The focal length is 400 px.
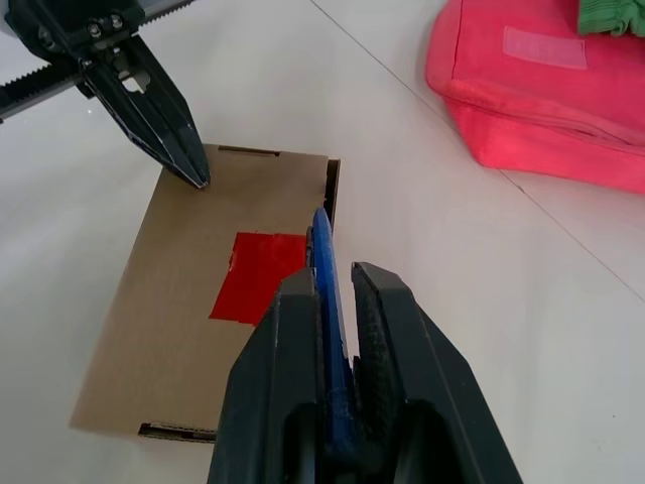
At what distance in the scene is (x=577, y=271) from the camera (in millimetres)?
266

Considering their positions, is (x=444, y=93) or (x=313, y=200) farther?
(x=444, y=93)

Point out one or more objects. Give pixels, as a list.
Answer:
- blue cutter [326,293]

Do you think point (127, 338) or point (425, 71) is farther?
point (425, 71)

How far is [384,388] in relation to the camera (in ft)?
0.206

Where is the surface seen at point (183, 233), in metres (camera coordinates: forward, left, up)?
(0.189, 0.063, 0.004)

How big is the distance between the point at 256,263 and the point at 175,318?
4.2cm

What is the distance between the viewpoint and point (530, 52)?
0.341 m

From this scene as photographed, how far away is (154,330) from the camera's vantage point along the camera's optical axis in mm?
163

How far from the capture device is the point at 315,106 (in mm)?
327

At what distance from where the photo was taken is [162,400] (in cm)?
14.8

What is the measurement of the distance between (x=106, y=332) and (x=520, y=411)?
0.704 ft

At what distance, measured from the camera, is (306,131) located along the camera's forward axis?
1.026ft

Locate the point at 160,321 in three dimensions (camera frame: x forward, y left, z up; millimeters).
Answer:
(165, 65, -33)

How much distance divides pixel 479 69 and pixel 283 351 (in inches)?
13.13

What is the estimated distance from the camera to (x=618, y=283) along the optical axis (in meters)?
0.264

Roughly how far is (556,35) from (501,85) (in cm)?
11.4

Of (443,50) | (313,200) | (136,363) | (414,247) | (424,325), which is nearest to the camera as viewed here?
(424,325)
